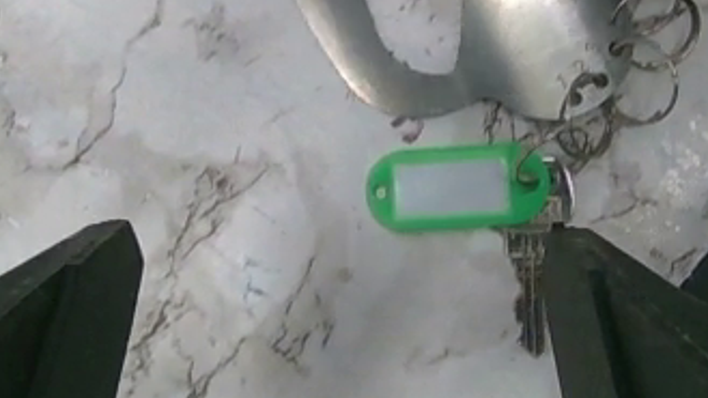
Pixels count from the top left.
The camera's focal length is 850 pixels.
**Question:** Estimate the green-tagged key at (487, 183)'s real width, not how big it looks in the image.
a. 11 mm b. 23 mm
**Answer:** b

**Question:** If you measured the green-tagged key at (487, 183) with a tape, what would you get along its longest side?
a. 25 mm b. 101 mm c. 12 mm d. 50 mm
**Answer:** d

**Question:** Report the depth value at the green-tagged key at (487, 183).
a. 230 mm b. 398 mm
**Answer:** a

